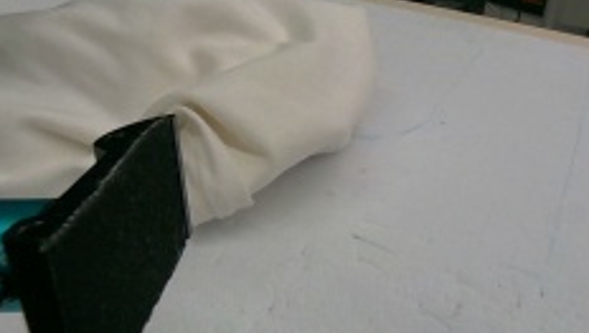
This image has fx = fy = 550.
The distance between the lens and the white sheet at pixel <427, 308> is 17 cm.
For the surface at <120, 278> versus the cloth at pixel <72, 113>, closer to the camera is the surface at <120, 278>.
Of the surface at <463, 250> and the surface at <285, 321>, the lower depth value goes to the surface at <285, 321>.
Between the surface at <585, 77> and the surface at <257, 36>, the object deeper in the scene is the surface at <585, 77>.
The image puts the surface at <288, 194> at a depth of 22 cm.
